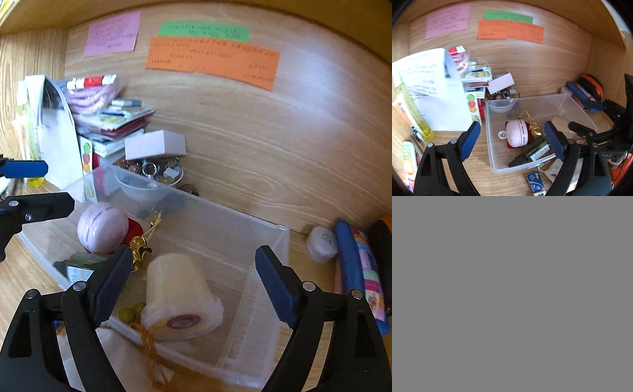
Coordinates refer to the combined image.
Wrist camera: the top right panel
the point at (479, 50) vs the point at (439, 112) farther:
the point at (479, 50)
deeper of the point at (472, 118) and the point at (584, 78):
the point at (584, 78)
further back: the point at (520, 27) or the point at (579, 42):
the point at (579, 42)
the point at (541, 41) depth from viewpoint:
26 cm
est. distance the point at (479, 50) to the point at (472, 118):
19 cm
